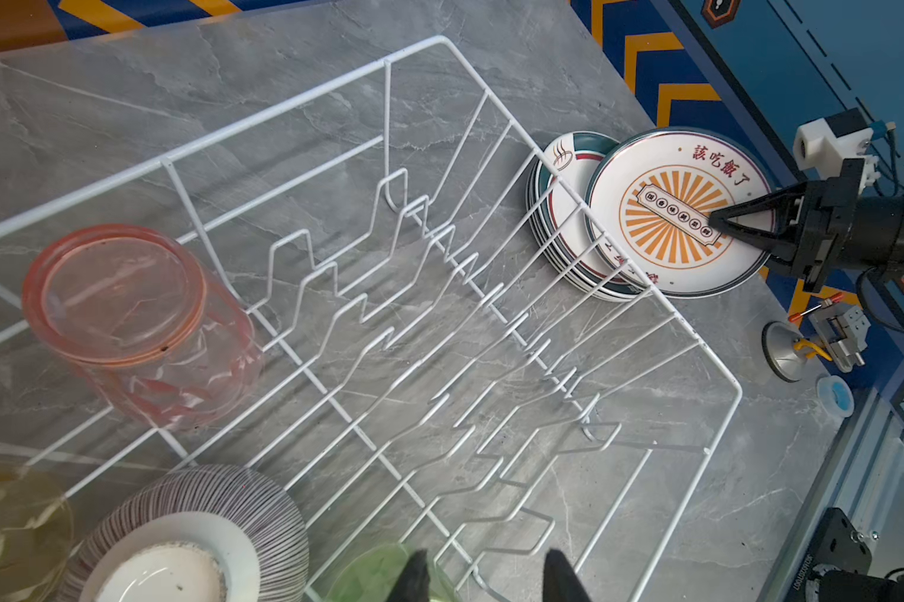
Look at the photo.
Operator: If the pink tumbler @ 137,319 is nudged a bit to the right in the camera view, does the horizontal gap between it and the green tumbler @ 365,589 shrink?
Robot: yes
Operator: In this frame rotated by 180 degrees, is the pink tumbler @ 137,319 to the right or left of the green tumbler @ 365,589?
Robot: right
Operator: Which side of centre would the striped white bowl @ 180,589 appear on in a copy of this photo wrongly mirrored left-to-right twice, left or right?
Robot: left
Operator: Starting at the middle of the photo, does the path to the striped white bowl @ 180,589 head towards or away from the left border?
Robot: towards
